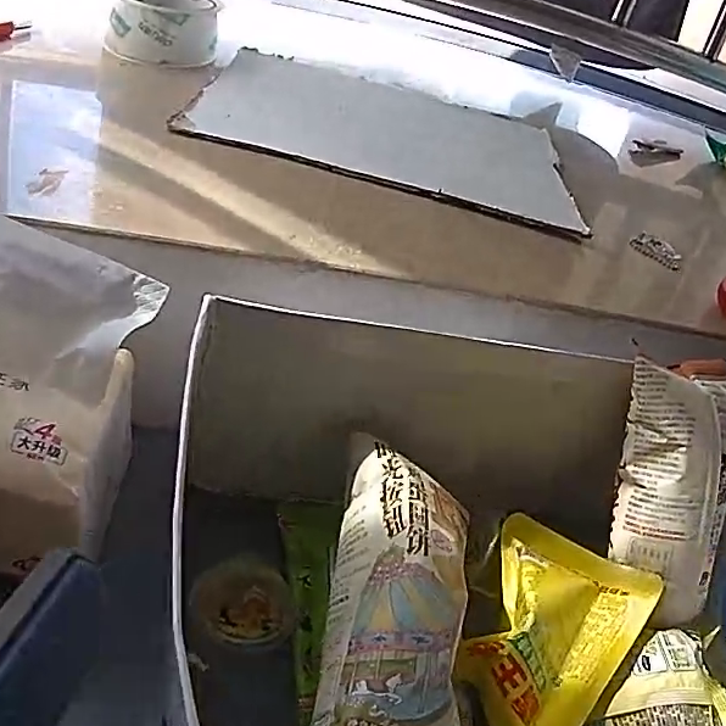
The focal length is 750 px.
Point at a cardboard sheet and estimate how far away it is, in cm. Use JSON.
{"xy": [385, 135], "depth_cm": 52.2}
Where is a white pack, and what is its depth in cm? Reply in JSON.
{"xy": [677, 470], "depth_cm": 34.4}
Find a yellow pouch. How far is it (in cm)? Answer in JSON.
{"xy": [556, 629], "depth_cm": 31.8}
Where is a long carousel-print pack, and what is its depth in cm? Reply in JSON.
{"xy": [391, 616], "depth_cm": 26.1}
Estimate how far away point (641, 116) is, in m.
0.85
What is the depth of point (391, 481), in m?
0.32
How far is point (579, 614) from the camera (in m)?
0.33
